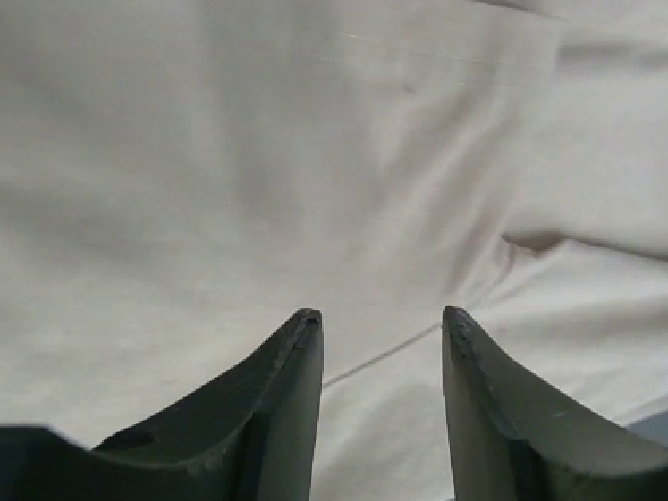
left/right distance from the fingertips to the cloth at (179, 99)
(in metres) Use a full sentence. Compared with the fingertips, the cloth at (179, 99) sits off to the side by 0.050 meters to the left.
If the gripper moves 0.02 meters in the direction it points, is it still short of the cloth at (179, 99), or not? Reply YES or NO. YES
